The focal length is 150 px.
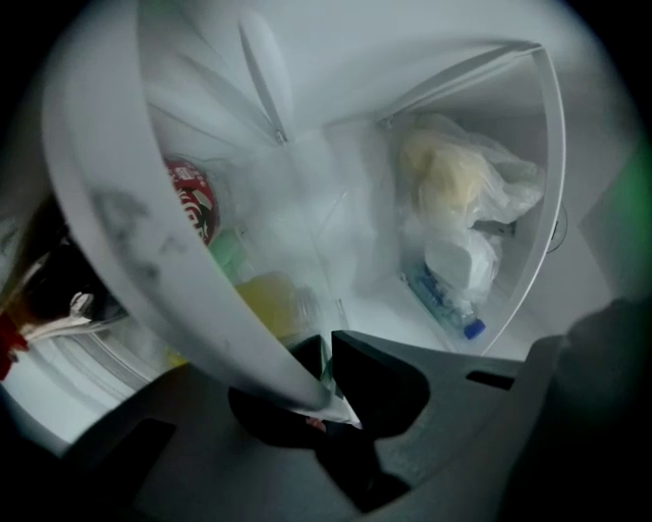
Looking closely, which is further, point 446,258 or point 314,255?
point 314,255

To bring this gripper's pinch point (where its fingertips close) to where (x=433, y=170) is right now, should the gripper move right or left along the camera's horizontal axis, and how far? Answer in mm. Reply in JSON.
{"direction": "right", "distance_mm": 149}

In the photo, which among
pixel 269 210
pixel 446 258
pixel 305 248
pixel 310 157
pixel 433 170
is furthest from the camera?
pixel 305 248

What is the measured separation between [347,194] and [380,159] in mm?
97

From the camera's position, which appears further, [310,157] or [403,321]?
[403,321]

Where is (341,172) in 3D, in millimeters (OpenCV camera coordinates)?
(31, -168, 271)

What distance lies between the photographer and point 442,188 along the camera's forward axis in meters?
0.175

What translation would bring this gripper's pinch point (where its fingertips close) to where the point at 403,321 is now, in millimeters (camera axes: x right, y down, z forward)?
(168, 84, 201)

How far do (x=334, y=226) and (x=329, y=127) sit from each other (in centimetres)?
19.3

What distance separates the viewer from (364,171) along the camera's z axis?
27.4cm

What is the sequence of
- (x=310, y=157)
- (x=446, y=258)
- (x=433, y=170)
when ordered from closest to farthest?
1. (x=433, y=170)
2. (x=446, y=258)
3. (x=310, y=157)

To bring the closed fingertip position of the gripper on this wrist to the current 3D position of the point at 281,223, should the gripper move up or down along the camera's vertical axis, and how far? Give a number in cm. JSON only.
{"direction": "up", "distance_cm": 12.9}

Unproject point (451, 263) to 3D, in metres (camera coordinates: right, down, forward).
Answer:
(0.199, 0.005, 0.203)

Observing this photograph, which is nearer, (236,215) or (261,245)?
(236,215)

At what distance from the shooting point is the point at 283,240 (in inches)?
12.63

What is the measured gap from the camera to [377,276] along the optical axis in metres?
0.409

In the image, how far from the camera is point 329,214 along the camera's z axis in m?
0.309

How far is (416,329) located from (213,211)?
388 millimetres

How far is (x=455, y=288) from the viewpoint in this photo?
20.8cm

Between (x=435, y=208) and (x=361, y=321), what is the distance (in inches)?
11.17

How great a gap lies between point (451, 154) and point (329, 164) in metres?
0.200

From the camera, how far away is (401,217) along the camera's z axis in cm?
32.8

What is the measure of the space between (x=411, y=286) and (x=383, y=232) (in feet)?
0.534

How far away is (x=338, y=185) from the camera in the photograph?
0.927ft

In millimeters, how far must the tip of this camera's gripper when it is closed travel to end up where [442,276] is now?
240

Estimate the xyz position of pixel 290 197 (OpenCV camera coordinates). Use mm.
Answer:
(-67, -122, 281)

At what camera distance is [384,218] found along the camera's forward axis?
330mm
